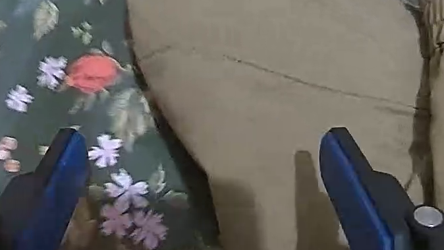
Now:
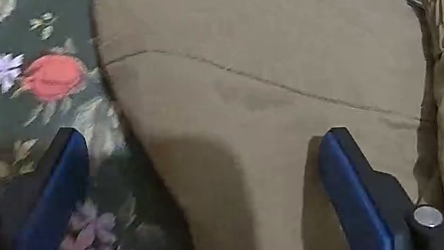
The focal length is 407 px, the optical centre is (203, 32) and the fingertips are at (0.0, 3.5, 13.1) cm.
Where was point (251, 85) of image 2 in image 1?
[265, 78]
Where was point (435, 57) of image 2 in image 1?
[430, 54]
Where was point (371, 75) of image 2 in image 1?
[372, 78]
